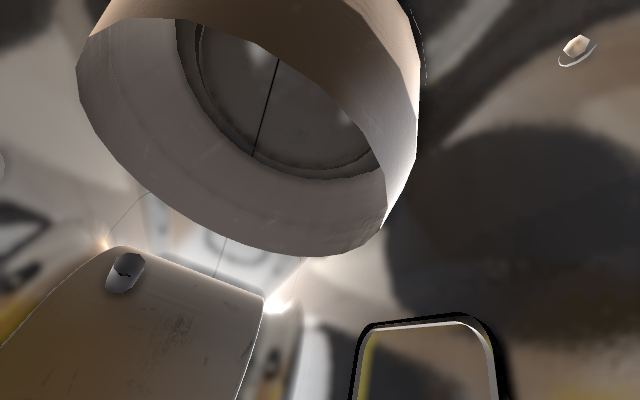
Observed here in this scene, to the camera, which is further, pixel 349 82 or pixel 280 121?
pixel 280 121

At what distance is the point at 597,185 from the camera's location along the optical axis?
0.171 feet

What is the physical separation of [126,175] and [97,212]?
0.112 ft

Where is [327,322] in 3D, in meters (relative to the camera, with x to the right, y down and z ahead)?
(0.004, 0.070, 0.143)

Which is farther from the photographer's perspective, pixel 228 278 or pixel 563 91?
pixel 228 278

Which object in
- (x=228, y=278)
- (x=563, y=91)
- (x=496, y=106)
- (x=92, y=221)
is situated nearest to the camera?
(x=563, y=91)

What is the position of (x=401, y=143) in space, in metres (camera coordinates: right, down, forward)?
(0.026, -0.018, 0.079)

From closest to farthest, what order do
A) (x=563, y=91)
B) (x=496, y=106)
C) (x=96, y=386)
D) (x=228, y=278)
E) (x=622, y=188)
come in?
(x=622, y=188), (x=563, y=91), (x=496, y=106), (x=96, y=386), (x=228, y=278)

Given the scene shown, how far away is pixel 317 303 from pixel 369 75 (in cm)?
14.9

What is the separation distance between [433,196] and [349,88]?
0.205 feet

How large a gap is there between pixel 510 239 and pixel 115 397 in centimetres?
18.1

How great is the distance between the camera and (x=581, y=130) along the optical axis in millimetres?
60

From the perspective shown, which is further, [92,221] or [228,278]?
[228,278]

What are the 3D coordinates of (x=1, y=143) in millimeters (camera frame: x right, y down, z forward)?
(-135, -24, 106)

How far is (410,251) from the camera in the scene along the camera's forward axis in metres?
0.101

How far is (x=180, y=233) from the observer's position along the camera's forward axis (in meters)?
0.309

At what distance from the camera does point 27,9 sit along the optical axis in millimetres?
94

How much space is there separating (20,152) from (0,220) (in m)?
0.036

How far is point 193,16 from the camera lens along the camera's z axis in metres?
0.054

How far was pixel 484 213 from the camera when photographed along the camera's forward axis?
2.97 inches

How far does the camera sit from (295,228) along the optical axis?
0.163m

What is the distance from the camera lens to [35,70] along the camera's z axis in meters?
0.106

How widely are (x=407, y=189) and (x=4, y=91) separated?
0.175 m
